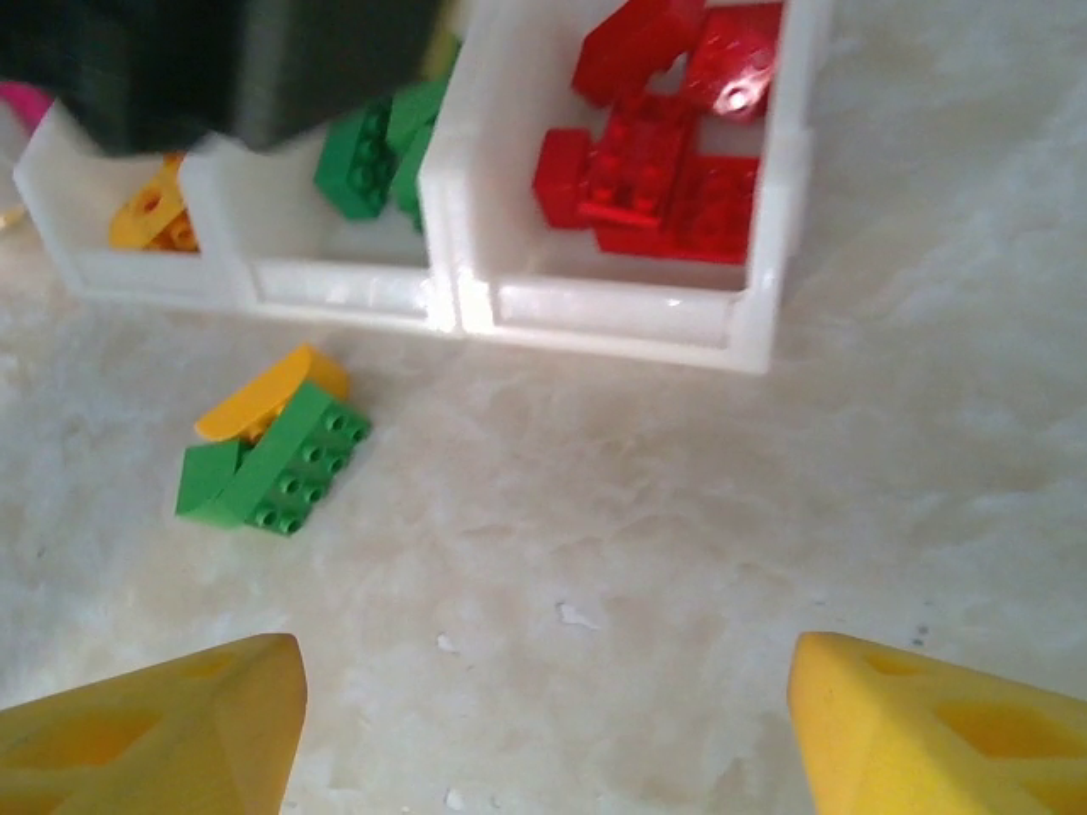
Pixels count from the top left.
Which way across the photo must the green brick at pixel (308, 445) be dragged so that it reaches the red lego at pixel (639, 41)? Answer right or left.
right
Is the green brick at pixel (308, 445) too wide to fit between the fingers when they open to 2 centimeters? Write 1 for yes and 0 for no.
1
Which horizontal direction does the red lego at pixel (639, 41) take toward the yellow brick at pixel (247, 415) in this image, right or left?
left
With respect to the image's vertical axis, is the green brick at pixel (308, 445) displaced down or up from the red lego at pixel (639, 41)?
down
